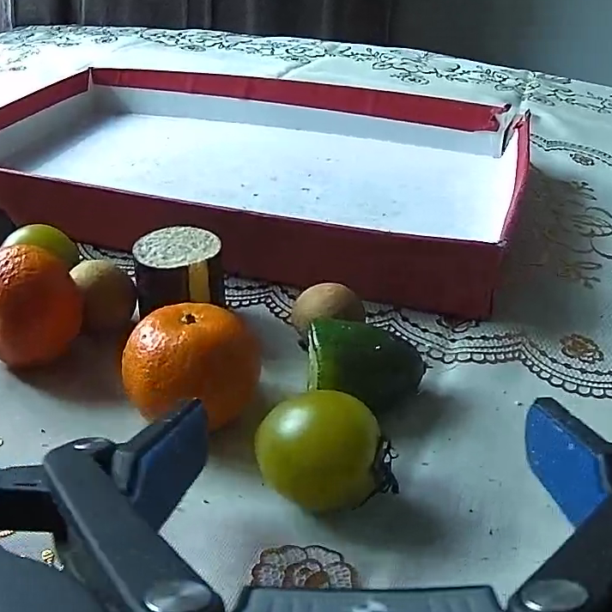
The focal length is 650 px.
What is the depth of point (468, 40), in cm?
128.3
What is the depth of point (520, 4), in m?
1.175
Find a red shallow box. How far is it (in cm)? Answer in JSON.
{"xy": [384, 192], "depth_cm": 35.8}
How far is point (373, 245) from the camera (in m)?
0.247
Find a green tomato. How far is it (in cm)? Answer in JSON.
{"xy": [323, 452], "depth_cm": 15.7}
